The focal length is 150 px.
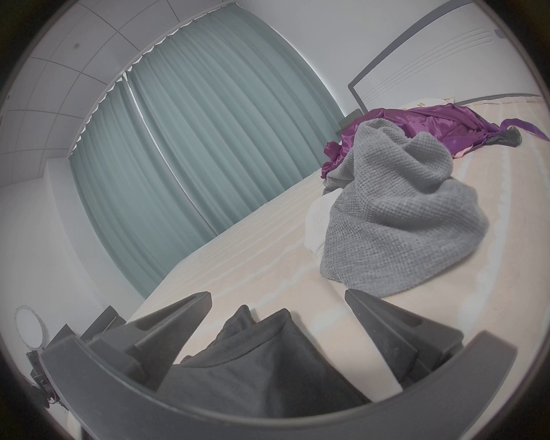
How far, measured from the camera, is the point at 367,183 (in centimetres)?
11.1

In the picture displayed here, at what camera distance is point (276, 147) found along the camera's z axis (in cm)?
126.8

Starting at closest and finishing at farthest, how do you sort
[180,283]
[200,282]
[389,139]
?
[389,139]
[200,282]
[180,283]

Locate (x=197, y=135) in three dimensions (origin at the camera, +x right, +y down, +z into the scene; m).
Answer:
(-0.712, -0.780, 1.161)

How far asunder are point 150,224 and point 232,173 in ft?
3.593

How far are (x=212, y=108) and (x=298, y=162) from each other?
3.143 feet

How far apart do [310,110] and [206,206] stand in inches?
53.86

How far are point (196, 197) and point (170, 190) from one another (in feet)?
1.013

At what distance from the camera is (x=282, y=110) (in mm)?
1176

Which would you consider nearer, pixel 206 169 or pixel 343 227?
pixel 343 227

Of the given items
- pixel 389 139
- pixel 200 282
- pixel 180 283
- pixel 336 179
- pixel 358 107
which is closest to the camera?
pixel 389 139

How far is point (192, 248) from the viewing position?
1445mm

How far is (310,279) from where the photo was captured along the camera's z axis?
6.50 inches

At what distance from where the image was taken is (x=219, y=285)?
0.954 feet

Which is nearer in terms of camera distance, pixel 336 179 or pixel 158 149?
pixel 336 179

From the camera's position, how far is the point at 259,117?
1.177m

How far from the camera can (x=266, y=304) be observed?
169mm

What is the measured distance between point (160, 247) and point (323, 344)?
6.254 feet

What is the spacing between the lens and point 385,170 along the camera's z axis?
109 mm

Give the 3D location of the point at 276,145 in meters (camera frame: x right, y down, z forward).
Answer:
(0.015, -0.672, 1.264)

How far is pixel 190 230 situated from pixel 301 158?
1312 mm

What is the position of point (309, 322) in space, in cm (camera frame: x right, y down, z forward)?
(3.1, 9.2, 11.5)

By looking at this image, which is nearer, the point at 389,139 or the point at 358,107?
the point at 389,139
